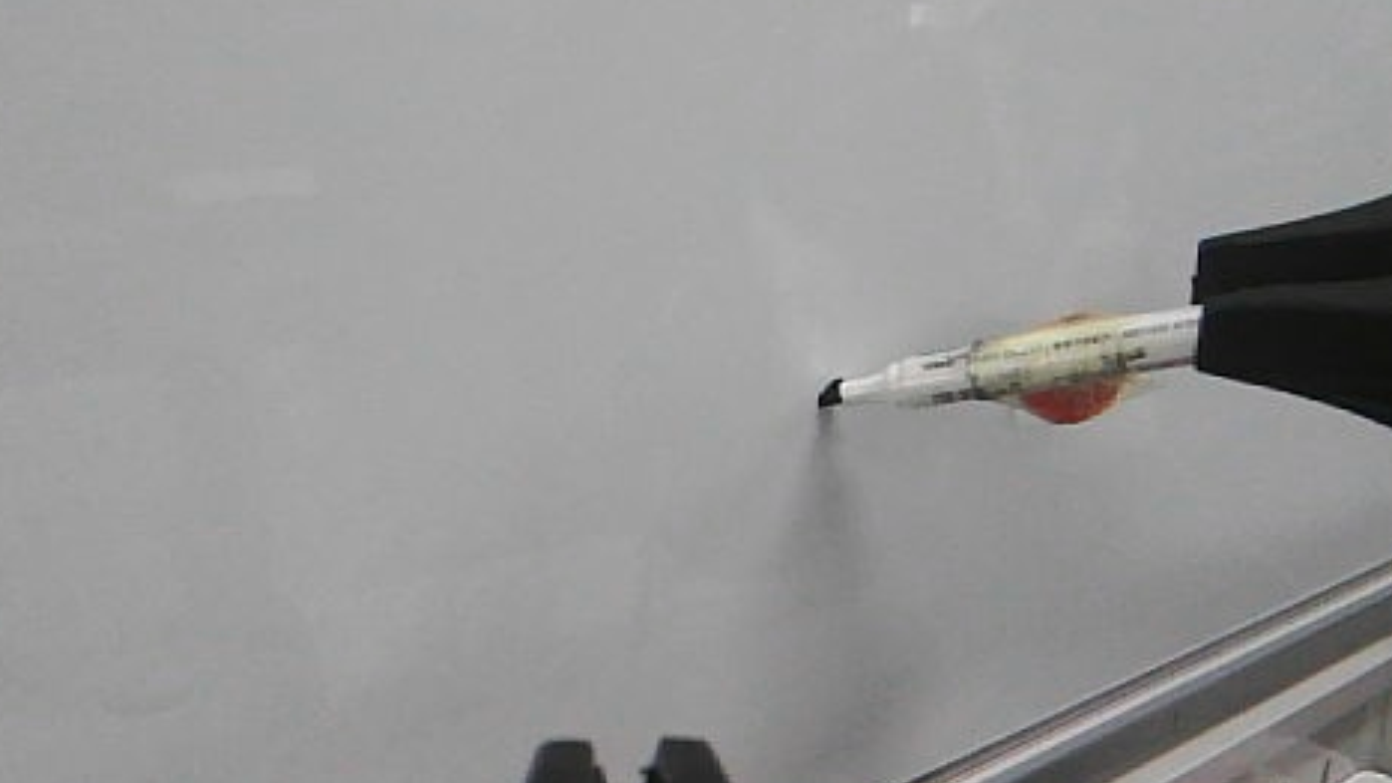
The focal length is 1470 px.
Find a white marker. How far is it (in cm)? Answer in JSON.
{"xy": [1079, 351], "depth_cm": 38.1}
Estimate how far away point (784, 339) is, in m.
0.399
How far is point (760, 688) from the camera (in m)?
0.432
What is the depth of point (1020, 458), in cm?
48.2
